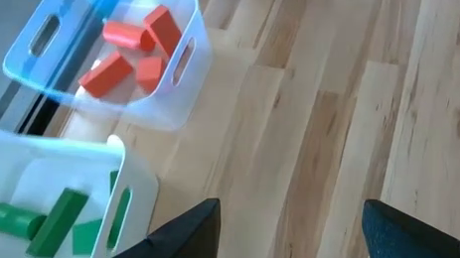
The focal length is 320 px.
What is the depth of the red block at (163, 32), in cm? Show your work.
Actual span ≈ 3.1 cm
Edge pixels: (153, 39), (177, 25)
Apparent span = sqrt((177 - 153)^2 + (39 - 25)^2) = 28 px
Distance from the camera = focal length * actual span / apparent span = 320 * 3.1 / 28 = 35.4 cm
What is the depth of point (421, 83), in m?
0.341
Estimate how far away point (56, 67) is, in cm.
40.0
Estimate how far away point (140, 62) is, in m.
0.378
